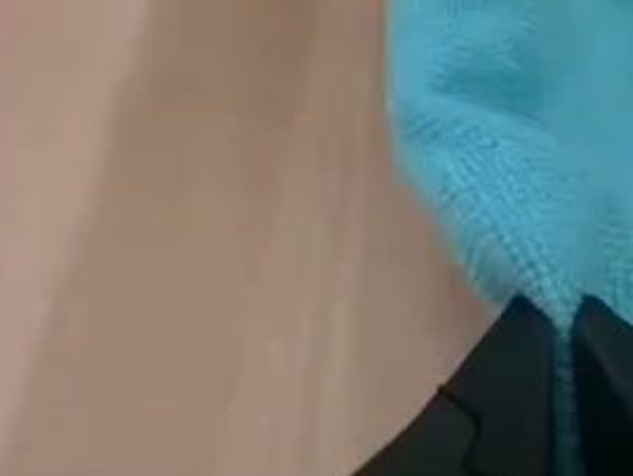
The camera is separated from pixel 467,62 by 13.3 centimetres.
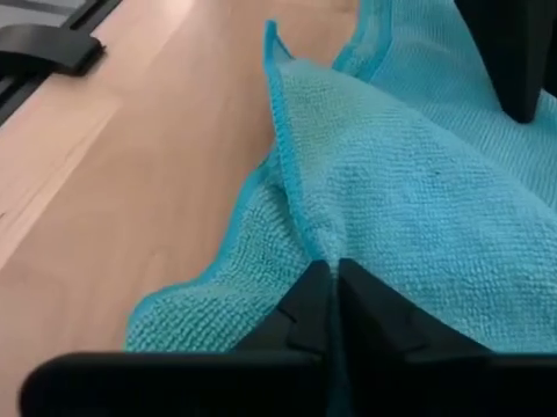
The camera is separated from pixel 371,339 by 7.0 centimetres.
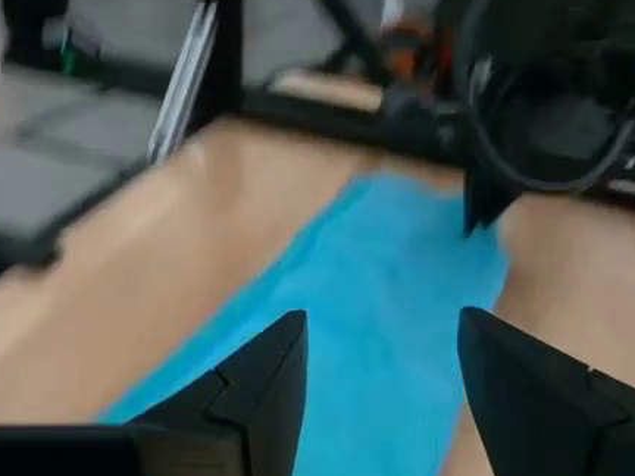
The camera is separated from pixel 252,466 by 6.3 centimetres.
